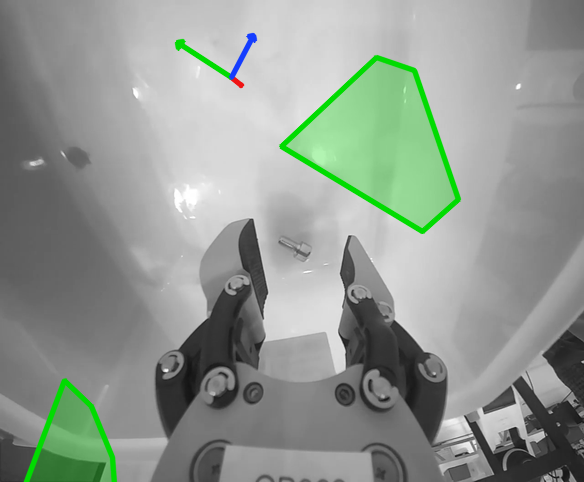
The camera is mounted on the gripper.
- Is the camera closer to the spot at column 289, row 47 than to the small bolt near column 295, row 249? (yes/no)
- yes
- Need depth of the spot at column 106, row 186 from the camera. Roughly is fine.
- 12 centimeters or so.
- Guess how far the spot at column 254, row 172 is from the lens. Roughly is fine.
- 12 centimeters, roughly.
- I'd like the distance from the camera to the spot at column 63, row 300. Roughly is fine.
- About 10 centimeters.
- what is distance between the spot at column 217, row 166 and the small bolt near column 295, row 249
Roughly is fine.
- Around 7 centimeters.
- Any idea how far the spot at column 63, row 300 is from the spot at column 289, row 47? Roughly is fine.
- They're about 16 centimeters apart.
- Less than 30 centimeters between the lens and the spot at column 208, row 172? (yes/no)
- yes
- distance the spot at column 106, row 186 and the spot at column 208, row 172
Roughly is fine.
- Approximately 6 centimeters.
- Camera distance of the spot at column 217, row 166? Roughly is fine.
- About 12 centimeters from the camera.
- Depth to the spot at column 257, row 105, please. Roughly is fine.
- Depth: 11 centimeters.
